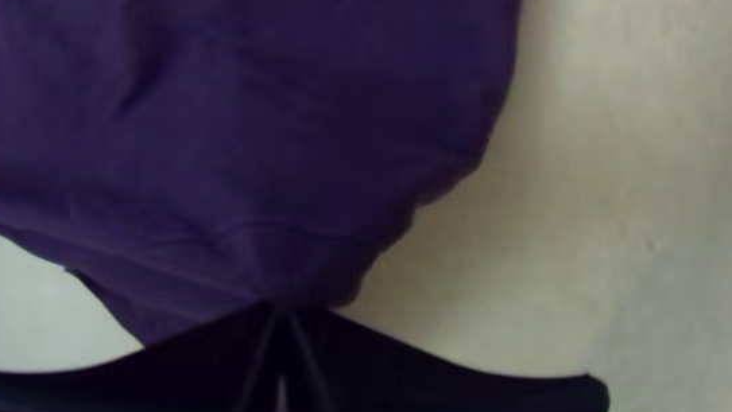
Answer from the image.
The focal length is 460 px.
[INFO] distant one of the spot at pixel (100, 77), the spot at pixel (356, 82): The spot at pixel (100, 77)
[INFO] the spot at pixel (33, 23) distance to camera: 18.1 centimeters
[INFO] deeper object, the spot at pixel (565, 103) vs the spot at pixel (213, 370): The spot at pixel (565, 103)
[INFO] depth to the spot at pixel (495, 131): 15.4 centimeters
[INFO] the spot at pixel (100, 109) camera distance: 18.4 centimeters
